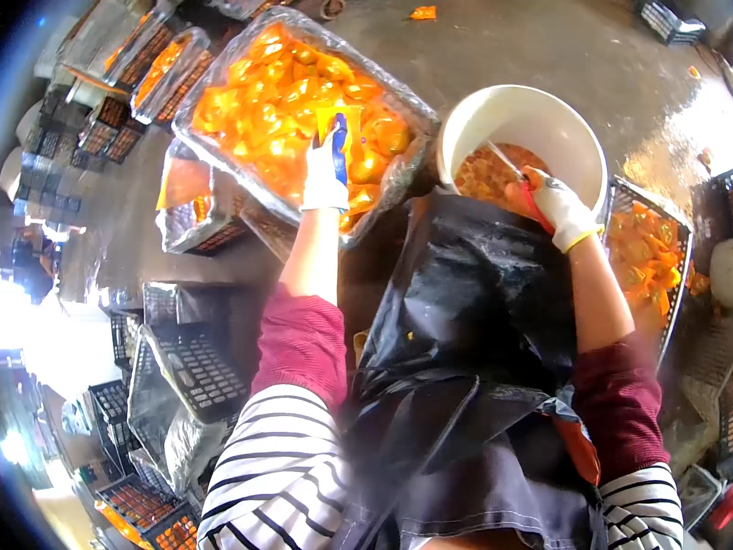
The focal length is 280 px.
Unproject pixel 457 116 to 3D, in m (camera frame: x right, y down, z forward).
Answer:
(0.159, -0.288, 0.435)

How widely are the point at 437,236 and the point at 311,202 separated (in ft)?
0.573

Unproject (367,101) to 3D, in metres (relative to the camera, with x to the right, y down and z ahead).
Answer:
(-0.007, -0.354, 0.499)

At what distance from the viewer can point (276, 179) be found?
0.498m

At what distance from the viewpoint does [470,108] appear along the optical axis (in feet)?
1.436

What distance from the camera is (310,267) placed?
0.345 metres

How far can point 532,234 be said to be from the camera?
325 millimetres

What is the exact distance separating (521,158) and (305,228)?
55.4 cm

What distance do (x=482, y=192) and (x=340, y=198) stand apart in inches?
16.21

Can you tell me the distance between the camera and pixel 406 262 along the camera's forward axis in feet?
1.205

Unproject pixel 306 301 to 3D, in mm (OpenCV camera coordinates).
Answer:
(-66, 29, 304)

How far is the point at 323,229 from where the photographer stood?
0.371 meters

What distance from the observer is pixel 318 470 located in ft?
0.501

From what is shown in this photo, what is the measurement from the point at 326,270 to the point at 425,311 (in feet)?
0.461

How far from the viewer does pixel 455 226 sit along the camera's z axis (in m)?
0.338

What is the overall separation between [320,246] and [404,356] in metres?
0.184

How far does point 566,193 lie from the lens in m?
0.298
